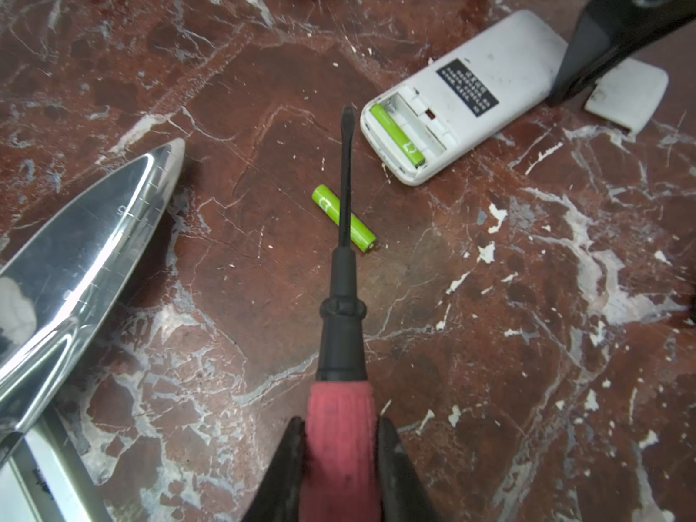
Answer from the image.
What distance separates the surface at (274, 143) from the camera? around 18.4 centimeters
What distance separates the surface at (457, 128) from the camera? around 16.7 centimeters
What distance separates the surface at (319, 236) from the camera? around 16.8 centimeters
What distance separates the surface at (449, 234) from the camera? around 17.0 centimeters
What distance separates the surface at (657, 491) from the camera? around 14.0 centimeters
What distance separates the surface at (452, 55) from the camera? around 18.1 centimeters
How far is the surface at (138, 307) from where the picture was taken? around 15.5 centimeters
